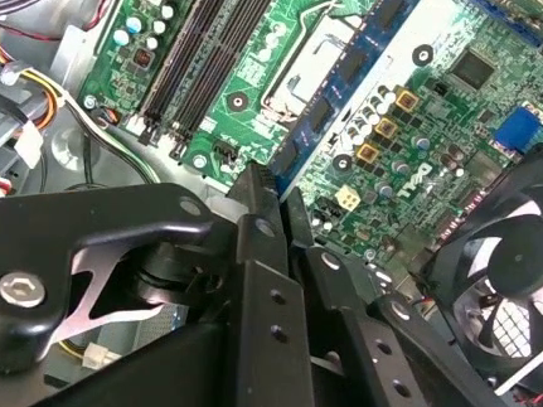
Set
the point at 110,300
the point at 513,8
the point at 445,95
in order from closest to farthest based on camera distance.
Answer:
the point at 110,300, the point at 513,8, the point at 445,95

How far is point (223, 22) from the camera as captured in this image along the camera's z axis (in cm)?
26.6

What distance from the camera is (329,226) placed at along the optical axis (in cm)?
33.2

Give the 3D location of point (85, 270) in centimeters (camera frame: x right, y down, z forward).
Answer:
(-3.5, 1.3, 9.2)

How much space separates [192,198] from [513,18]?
8.42 inches

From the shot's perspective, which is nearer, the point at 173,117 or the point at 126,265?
the point at 126,265

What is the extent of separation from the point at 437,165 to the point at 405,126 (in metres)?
0.035

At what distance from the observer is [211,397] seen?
0.075 m

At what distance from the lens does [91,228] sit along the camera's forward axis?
92mm

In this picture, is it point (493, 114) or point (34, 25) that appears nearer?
point (34, 25)

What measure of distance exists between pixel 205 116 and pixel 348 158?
9.0 centimetres

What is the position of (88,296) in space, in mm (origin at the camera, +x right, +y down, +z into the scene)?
(-36, 18, 95)

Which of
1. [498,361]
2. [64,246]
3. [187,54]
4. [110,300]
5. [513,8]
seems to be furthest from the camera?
[187,54]

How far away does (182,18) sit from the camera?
0.263 metres

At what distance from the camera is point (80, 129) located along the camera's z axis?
299 mm

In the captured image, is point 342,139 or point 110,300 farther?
point 342,139

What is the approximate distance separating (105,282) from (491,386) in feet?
0.587

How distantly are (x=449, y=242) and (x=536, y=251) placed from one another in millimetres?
56

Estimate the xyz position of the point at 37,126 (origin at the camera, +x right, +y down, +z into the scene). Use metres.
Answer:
(-0.124, -0.041, 0.256)

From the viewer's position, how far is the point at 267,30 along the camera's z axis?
274mm

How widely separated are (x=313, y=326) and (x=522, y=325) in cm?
15.1

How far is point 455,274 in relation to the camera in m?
0.273

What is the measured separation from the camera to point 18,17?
274mm
